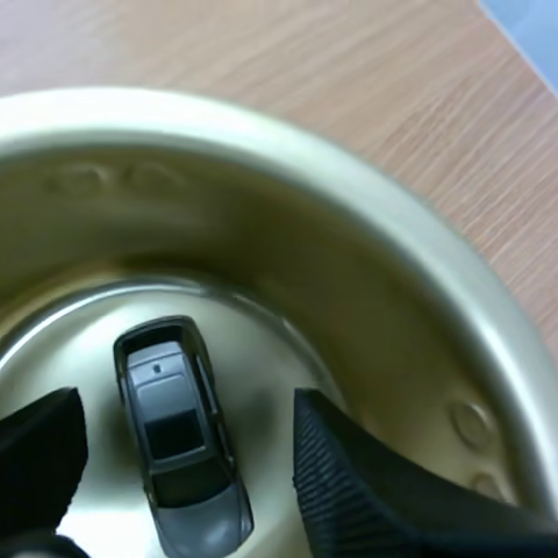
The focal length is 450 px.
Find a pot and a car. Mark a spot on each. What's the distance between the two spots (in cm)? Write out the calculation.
Pot: at (40, 223), depth ≈ 10.7 cm
Car: at (197, 494), depth ≈ 11.7 cm
Gap across the image ≈ 7.8 cm
Depth gap = 11.7 − 10.7 = 1.0 cm
Distance = √(gap across the image² + depth gap²) = √(7.8² + 1.0²) = 7.9 cm
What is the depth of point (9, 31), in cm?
16.0
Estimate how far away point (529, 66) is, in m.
0.176
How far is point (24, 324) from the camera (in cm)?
13.9
